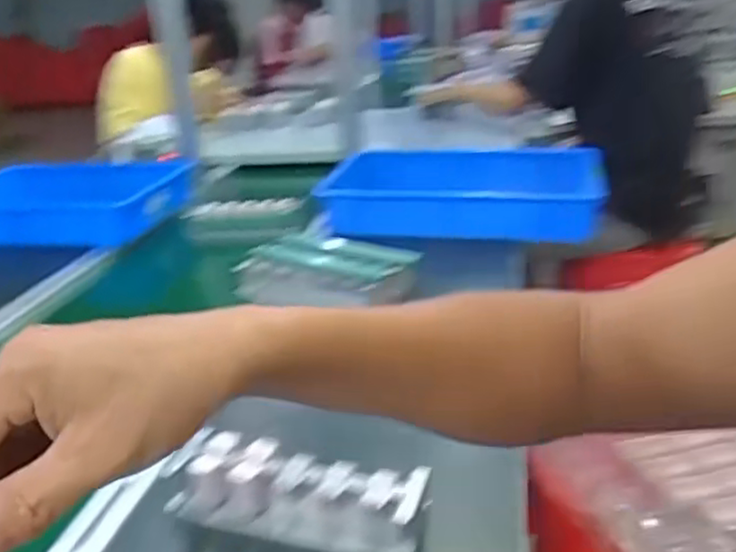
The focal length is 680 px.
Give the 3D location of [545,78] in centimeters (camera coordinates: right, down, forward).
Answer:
(38.7, -43.3, 151.5)

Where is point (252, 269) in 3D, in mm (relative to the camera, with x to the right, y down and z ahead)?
(-151, -9, 881)

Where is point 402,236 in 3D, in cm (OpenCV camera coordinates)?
(5.3, -6.4, 108.8)

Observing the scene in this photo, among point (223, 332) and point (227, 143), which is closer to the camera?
point (223, 332)

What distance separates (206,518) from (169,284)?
74.5 cm

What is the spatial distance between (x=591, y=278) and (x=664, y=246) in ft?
0.57

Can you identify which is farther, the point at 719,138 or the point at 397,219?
the point at 719,138

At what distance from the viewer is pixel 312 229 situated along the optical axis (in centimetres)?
120.0

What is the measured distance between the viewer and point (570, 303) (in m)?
0.38

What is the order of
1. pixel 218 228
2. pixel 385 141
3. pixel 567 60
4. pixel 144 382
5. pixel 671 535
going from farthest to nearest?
1. pixel 385 141
2. pixel 567 60
3. pixel 218 228
4. pixel 671 535
5. pixel 144 382

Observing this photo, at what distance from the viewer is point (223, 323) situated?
0.29 m

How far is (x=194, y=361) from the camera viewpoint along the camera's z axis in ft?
0.90

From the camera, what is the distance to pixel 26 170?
128.9cm

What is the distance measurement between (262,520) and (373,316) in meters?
0.25

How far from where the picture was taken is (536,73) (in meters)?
1.50

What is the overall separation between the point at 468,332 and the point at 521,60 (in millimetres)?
2158

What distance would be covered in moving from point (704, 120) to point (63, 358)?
2.13 metres

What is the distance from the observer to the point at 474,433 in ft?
1.25

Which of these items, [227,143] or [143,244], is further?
[227,143]

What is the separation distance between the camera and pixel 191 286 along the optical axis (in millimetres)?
1210

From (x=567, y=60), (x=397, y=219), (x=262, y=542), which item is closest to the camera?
(x=262, y=542)

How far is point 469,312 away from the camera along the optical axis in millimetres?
361

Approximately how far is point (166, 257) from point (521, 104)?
92.7cm
